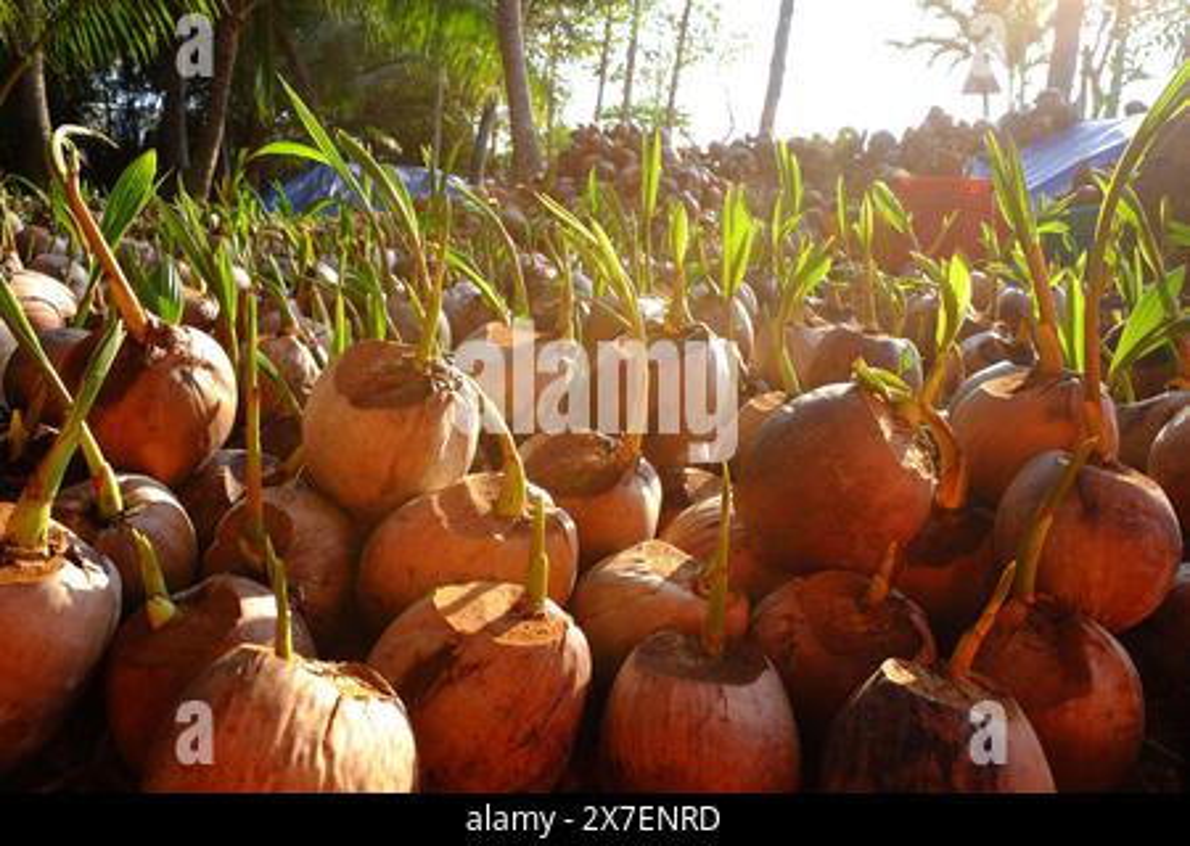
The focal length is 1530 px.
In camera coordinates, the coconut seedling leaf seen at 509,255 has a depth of 1.87 m.
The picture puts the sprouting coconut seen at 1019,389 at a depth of 1.56 m.
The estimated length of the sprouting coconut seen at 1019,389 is 0.35 m.
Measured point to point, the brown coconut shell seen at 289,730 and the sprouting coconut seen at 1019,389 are 0.82 m apart.
